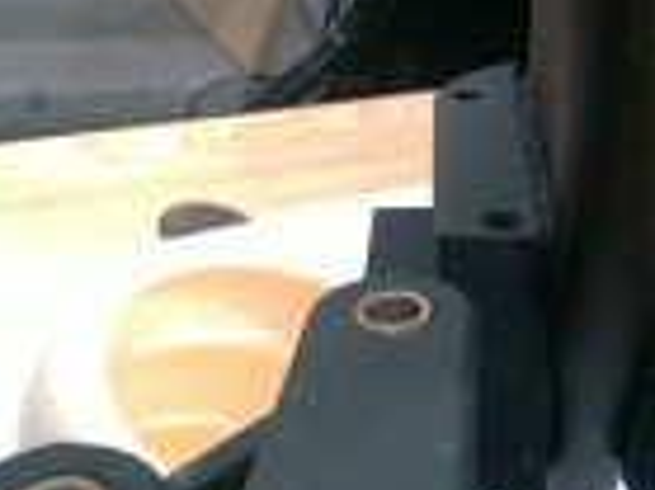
The camera's distance to the spot at pixel (600, 398) comes out to 82 millimeters.
The spot at pixel (468, 247) sits 83 millimeters from the camera.
In this image, the depth of the spot at pixel (237, 63) is roughly 2031 millimeters.
The nearer to the camera, of the spot at pixel (275, 289) and the spot at pixel (553, 332), is the spot at pixel (553, 332).
The camera is separated from the spot at pixel (553, 464) by 87 millimeters.
From the viewpoint of this photo, the spot at pixel (388, 181) is 538 millimeters away.
